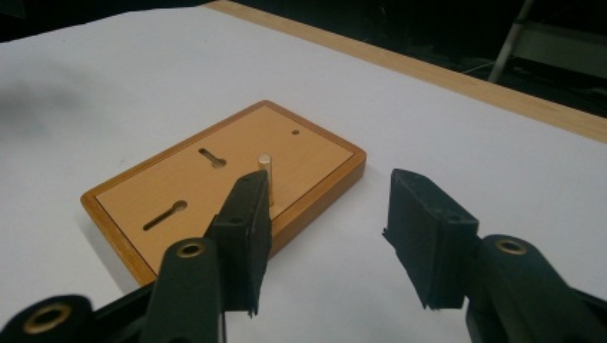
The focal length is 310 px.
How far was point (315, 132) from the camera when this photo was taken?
0.259m

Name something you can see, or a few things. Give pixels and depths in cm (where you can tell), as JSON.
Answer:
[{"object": "peg", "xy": [265, 160]}, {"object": "board", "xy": [216, 187], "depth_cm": 21.4}]

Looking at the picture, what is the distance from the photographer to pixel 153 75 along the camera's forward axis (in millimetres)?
375

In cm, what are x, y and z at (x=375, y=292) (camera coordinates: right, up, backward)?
(4.3, -7.2, -18.4)

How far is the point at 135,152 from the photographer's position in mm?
274

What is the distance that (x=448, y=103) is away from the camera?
0.331 m

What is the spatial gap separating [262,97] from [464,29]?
186.8 cm

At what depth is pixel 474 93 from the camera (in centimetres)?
38.4

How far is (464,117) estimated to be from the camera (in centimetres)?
31.3

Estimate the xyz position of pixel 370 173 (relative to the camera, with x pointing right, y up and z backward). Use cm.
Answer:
(5.5, -0.2, -25.6)

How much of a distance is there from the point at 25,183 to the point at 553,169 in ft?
1.412

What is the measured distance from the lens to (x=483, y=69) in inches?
72.19

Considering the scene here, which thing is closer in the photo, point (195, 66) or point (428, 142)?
point (428, 142)

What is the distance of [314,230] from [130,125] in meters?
0.214

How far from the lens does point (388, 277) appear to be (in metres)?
0.191

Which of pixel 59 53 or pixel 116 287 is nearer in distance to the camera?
pixel 116 287

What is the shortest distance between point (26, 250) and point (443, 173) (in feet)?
1.000

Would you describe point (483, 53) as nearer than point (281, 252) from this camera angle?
No
